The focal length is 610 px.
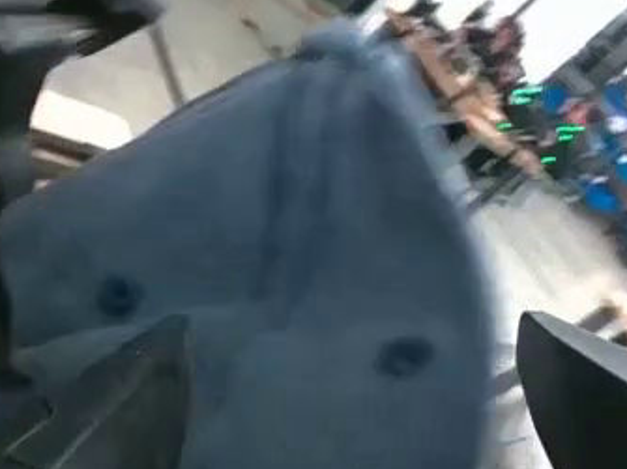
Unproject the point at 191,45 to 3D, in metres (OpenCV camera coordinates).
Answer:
(-0.729, -1.133, 3.671)

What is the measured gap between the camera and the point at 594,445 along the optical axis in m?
0.084

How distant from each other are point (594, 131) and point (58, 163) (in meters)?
4.095

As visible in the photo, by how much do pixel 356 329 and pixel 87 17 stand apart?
116 mm

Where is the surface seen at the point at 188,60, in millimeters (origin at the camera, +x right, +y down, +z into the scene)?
(-719, -997, 3508)

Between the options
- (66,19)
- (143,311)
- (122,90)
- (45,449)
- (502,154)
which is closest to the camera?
(45,449)

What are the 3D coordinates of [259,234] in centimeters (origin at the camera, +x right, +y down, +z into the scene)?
(-1.0, 0.0, 11.2)

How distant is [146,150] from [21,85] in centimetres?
3.4

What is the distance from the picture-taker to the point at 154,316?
118mm

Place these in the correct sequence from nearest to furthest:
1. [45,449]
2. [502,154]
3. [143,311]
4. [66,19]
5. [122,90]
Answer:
[45,449]
[143,311]
[66,19]
[122,90]
[502,154]

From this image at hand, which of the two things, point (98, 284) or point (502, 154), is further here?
point (502, 154)

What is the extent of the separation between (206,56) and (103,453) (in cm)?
386.0

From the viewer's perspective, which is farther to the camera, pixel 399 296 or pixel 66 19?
pixel 66 19

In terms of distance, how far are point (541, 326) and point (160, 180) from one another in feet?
0.248

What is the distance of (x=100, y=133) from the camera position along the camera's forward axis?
0.871 m

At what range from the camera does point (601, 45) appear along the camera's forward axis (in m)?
3.995

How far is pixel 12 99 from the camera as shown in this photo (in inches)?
5.21

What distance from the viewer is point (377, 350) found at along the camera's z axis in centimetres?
9.6

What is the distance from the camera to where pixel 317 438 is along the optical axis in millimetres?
93

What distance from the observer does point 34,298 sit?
0.125 meters

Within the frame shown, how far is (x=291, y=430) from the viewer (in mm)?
95

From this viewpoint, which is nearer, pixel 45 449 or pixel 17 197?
pixel 45 449

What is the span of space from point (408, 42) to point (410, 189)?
3866mm
